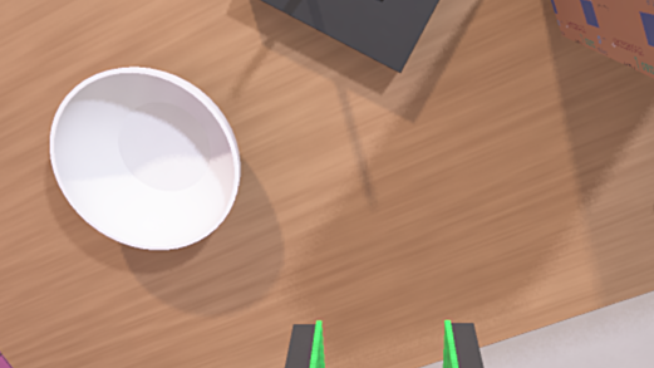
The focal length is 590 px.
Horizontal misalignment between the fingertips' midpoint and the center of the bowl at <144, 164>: 113 millimeters
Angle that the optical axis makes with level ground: 68°
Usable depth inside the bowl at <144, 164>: 25 millimeters
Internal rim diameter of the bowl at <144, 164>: 84 millimeters
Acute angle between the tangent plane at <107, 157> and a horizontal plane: 34°
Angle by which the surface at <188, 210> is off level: 40°
